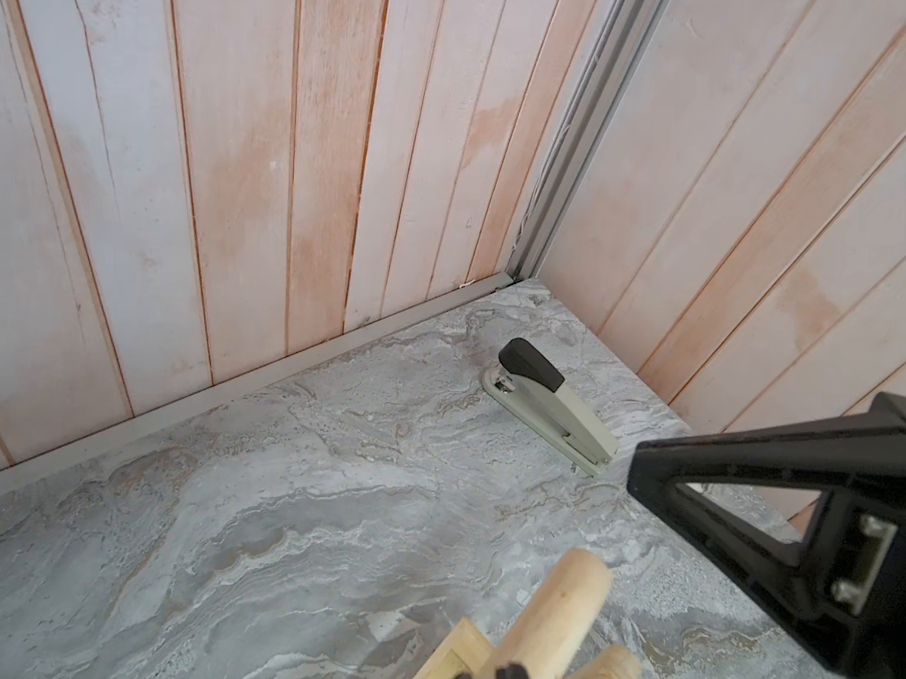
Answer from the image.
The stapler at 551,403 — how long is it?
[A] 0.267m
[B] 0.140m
[B] 0.140m
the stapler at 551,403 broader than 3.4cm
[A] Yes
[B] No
[A] Yes
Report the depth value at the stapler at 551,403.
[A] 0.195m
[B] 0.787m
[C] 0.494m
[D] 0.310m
[C] 0.494m
